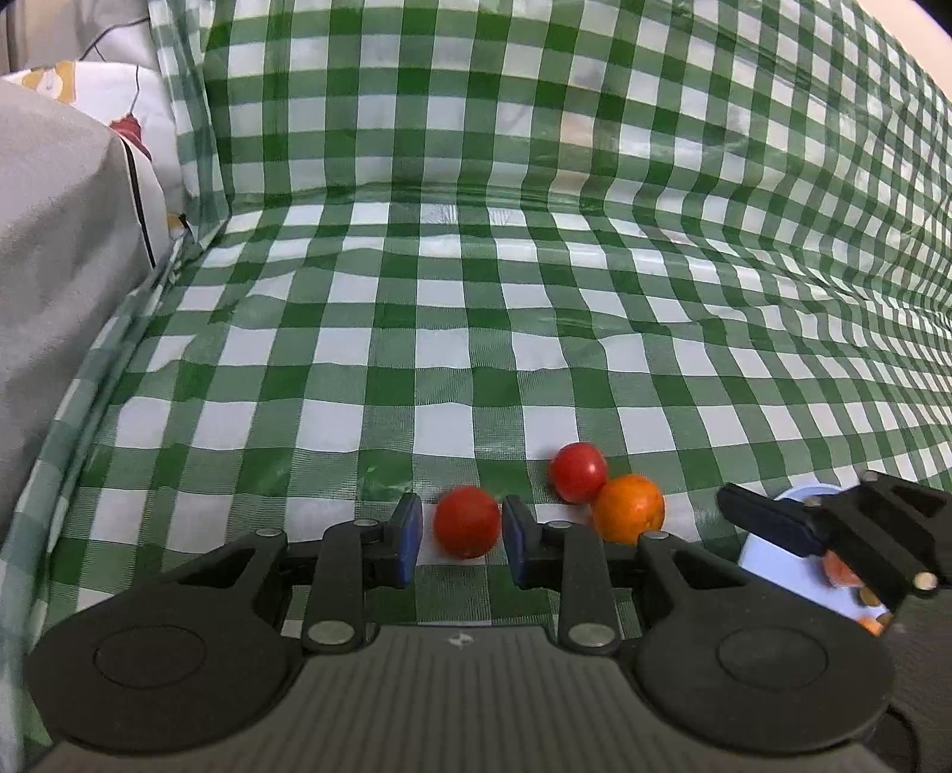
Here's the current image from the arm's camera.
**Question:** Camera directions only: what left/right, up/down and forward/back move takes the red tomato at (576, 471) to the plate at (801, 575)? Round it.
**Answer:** 6 in to the right, 3 in down and 1 in back

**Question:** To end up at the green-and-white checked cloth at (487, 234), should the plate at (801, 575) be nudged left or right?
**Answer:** Left

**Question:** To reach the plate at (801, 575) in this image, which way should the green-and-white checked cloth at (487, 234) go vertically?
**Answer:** Down

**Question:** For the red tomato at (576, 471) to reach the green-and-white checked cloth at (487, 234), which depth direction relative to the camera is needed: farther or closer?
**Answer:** Farther

